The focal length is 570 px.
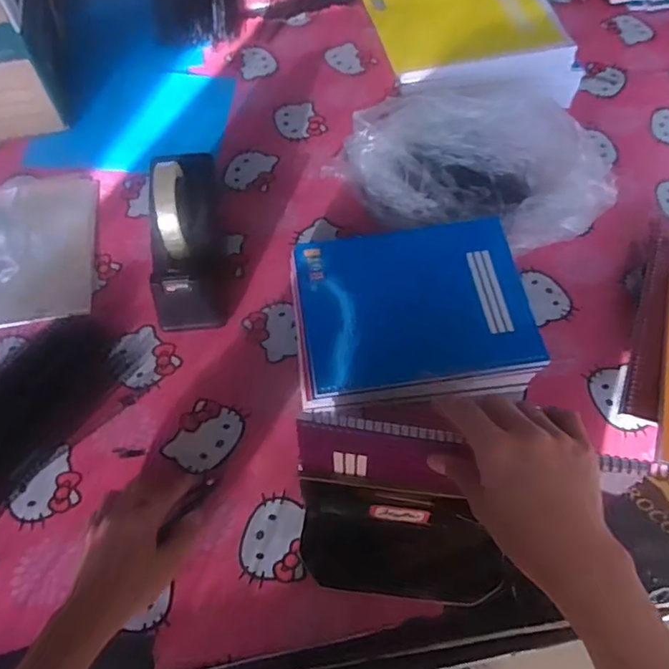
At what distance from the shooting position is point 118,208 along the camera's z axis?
80.5cm

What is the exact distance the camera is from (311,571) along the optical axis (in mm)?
541

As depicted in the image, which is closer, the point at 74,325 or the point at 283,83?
the point at 74,325

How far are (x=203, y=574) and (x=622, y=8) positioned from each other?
1147 millimetres

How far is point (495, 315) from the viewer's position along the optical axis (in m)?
0.63

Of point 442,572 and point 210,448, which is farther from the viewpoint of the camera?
point 210,448

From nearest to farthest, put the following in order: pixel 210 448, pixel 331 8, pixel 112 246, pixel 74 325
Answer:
pixel 210 448
pixel 74 325
pixel 112 246
pixel 331 8

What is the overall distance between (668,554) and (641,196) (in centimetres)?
49.6

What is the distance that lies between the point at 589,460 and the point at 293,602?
0.32 m

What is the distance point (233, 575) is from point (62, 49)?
859 mm

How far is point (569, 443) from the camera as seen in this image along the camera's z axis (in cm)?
35.2

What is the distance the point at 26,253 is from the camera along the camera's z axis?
2.545ft

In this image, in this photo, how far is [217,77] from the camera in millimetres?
951

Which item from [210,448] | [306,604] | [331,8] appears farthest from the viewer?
[331,8]

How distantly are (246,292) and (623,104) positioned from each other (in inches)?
26.30

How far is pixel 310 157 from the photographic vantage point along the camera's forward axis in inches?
33.43

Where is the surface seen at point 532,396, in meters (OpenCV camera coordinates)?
(0.231, 0.074, 0.644)

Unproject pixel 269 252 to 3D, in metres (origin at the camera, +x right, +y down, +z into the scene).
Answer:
(-0.082, -0.104, 0.758)

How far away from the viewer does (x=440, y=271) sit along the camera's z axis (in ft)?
2.19

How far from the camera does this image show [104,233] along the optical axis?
30.84 inches

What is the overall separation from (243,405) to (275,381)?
4.6 centimetres

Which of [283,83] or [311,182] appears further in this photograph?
[283,83]

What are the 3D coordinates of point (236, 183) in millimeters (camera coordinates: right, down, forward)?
(-135, -209, 827)
